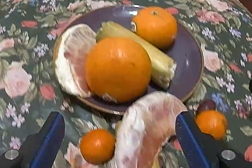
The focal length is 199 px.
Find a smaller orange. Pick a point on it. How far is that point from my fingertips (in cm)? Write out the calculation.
Where the fingertips would meet: at (120, 115), depth ≈ 13.1 cm
Smaller orange: at (155, 26), depth ≈ 24.8 cm
Forward = object depth - fingertip depth = 24.8 - 13.1 = 11.7 cm
Right of the fingertips ≈ 4.4 cm
Down from the fingertips ≈ -8.2 cm
Distance = √(forward² + right² + down²) = √(11.7² + 4.4² + (-8.2)²) = 14.9 cm
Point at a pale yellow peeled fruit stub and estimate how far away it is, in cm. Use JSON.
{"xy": [159, 64], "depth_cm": 21.8}
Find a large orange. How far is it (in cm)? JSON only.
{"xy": [118, 68], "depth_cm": 17.7}
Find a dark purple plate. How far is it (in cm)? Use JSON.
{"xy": [188, 62], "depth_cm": 25.5}
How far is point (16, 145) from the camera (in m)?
0.170
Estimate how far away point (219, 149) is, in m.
0.077
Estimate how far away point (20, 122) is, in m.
0.189
